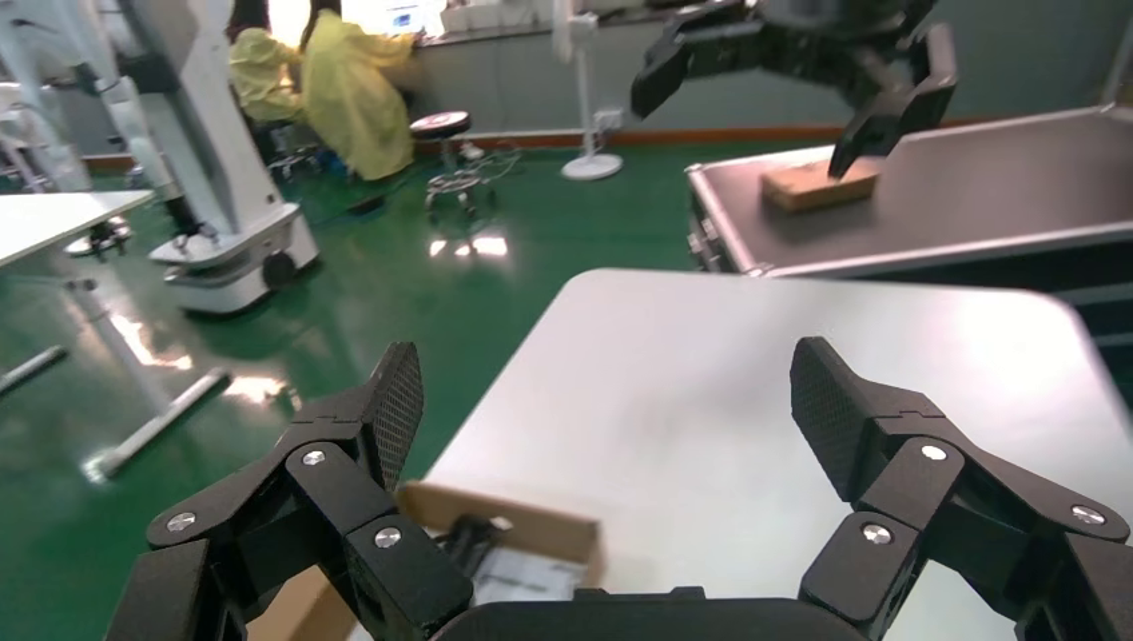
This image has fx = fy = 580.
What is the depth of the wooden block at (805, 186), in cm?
139.7
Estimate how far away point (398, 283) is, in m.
2.433
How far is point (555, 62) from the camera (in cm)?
350.2
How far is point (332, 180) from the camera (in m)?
3.538
